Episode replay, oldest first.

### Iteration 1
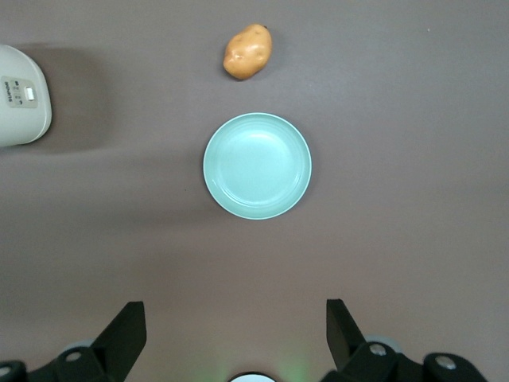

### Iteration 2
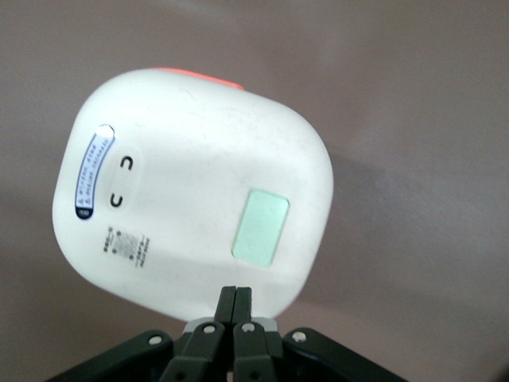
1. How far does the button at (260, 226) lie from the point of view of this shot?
That's 19.6 cm.
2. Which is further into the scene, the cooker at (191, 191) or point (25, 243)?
The more distant is point (25, 243).
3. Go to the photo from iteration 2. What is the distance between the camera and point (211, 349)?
It's 9.8 cm away.
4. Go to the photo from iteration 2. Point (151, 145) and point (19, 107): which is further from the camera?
Farther: point (19, 107)
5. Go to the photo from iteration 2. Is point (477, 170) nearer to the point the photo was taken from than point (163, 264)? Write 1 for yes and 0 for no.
0
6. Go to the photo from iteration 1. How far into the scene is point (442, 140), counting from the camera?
It's roughly 57.0 cm from the lens.
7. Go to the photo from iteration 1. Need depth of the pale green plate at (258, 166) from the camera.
Estimated at 56.4 cm.
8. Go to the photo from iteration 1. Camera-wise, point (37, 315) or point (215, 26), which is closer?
Looks like point (215, 26).
